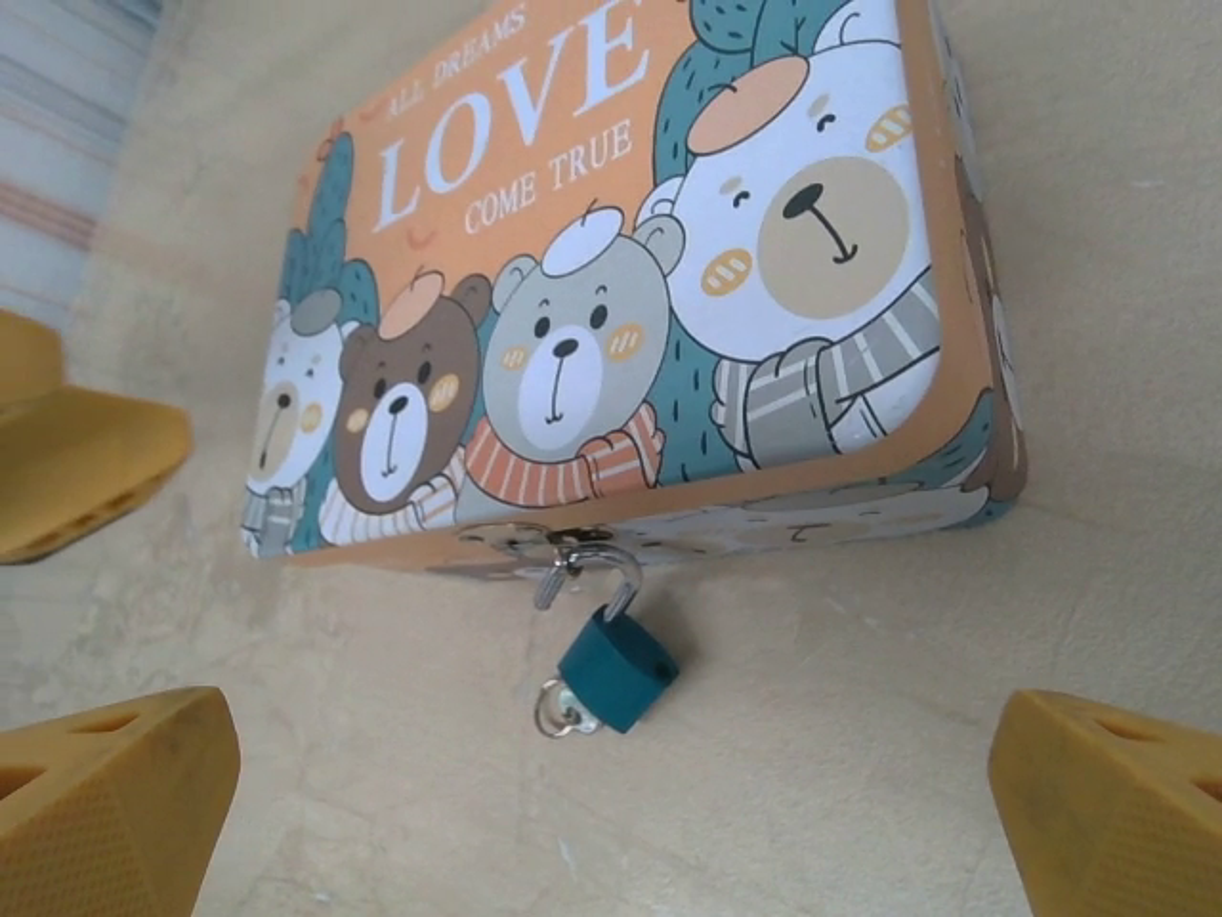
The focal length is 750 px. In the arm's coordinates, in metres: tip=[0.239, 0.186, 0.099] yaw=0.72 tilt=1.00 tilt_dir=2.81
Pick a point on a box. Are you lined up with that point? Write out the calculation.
Box: at (638, 277)
Going straight down, the gripper lands at: (864, 725)
Error right in the picture ≈ -0.003 m
Error up in the picture ≈ 0.071 m
Picture right, in the arm's axes = (cos(yaw), sin(yaw)) = (cos(0.72), sin(0.72)) = (0.752, 0.659)
Picture up, in the arm's axes = (-sin(yaw), cos(yaw)) = (-0.659, 0.752)
Move = error right * picture right + error up * picture up = -0.003 * (0.752, 0.659) + 0.071 * (-0.659, 0.752) = (-0.049, 0.051) m
Target = tip + move = (0.239, 0.186) + (-0.049, 0.051) = (0.190, 0.237) m
Length of the move = sqrt((-0.049)^2 + 0.051^2) = 0.071 m
Lined up (within 0.02 m)? 0.071 >= 0.02, so no
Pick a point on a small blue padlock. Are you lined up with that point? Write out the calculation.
Small blue padlock: at (617, 669)
Going straight down, the gripper lands at: (864, 725)
Error right in the picture ≈ -0.050 m
Error up in the picture ≈ 0.012 m
Picture right, in the arm's axes = (cos(yaw), sin(yaw)) = (cos(0.72), sin(0.72)) = (0.752, 0.659)
Picture up, in the arm's axes = (-sin(yaw), cos(yaw)) = (-0.659, 0.752)
Move = error right * picture right + error up * picture up = -0.050 * (0.752, 0.659) + 0.012 * (-0.659, 0.752) = (-0.046, -0.024) m
Target = tip + move = (0.239, 0.186) + (-0.046, -0.024) = (0.193, 0.162) m
Length of the move = sqrt((-0.046)^2 + (-0.024)^2) = 0.052 m
Lined up (within 0.02 m)? 0.052 >= 0.02, so no
